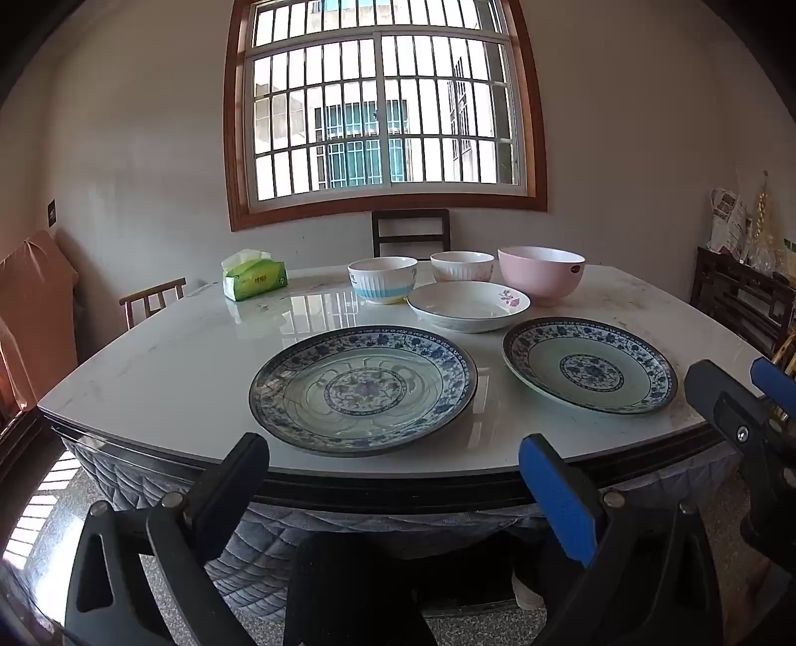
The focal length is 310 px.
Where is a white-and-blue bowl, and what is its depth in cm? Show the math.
Location: (382, 280)
Endpoints: (350, 280), (415, 280)
Apparent size = 415 - 350 = 65 px
Physical size ~ 10.2 cm
Distance = focal length * physical size / apparent size = 310 * 10.2 / 65 = 48.6 cm
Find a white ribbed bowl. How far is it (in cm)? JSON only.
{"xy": [461, 266], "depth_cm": 47.4}
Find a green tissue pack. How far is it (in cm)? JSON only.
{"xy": [254, 276], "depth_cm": 60.0}
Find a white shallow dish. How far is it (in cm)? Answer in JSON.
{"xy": [468, 306], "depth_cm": 45.8}
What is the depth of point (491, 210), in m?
1.275
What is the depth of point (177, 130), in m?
1.015
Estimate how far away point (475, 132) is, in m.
1.287
